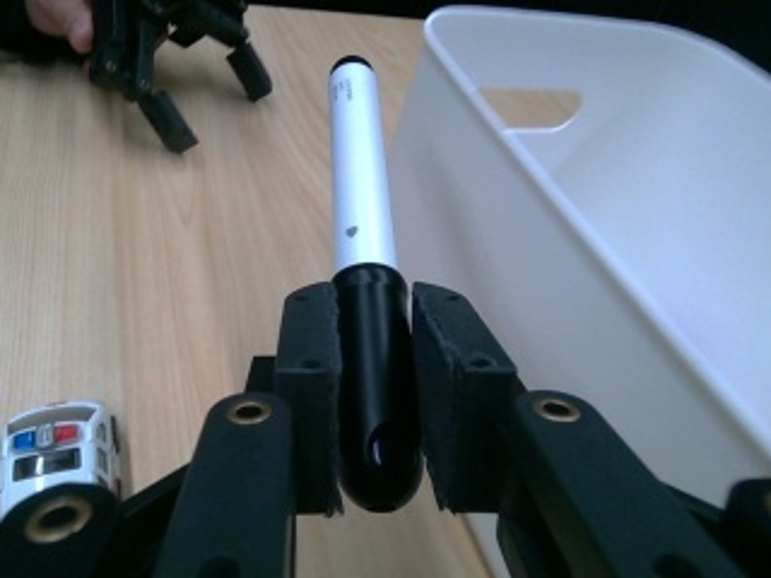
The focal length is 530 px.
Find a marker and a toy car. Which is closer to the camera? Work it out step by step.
Marker: at (377, 408), depth ≈ 8.9 cm
Toy car: at (59, 444), depth ≈ 18.1 cm
Compare the depths: 8.9 < 18.1
Closer: marker
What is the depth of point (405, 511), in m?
0.23
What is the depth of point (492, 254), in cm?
17.5
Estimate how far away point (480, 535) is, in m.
0.23
